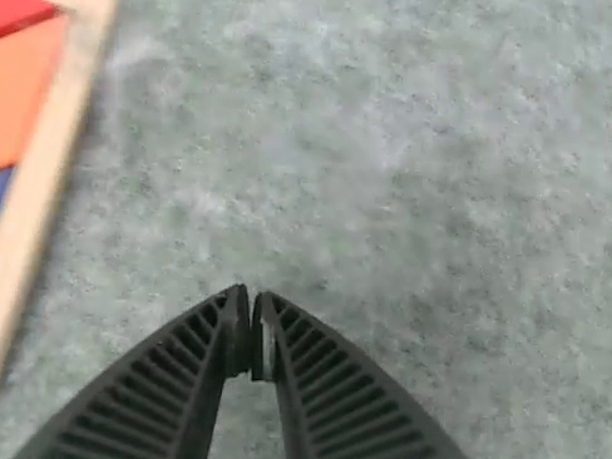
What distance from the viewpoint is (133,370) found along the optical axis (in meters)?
0.099

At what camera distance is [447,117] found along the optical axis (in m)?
0.197

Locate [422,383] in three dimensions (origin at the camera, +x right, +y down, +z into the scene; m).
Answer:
(0.034, 0.045, 0.168)

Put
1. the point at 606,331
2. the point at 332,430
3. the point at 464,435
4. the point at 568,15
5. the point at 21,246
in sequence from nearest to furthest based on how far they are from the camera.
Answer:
the point at 332,430, the point at 21,246, the point at 464,435, the point at 606,331, the point at 568,15

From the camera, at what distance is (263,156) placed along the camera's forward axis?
0.176 m

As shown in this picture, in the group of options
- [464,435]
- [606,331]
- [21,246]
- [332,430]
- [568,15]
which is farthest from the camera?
[568,15]

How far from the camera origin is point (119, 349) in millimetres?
151

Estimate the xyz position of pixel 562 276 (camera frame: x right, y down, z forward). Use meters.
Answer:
(0.085, 0.016, 0.190)

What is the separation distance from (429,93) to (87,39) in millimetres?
113

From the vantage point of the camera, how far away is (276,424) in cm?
15.5

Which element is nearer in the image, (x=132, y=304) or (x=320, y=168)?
(x=132, y=304)

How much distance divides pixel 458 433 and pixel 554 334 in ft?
0.153

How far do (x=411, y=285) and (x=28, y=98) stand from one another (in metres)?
0.123

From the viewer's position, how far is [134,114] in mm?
169

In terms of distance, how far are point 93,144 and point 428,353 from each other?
117mm

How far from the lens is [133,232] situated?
16.0 centimetres

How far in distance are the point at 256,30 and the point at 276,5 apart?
0.013m

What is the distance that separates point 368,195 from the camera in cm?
18.1

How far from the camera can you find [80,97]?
157mm

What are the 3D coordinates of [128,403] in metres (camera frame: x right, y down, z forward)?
(-0.029, 0.028, 0.093)

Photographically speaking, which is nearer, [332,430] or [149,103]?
[332,430]

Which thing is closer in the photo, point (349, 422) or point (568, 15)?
point (349, 422)

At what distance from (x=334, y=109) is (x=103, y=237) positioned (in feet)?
0.275
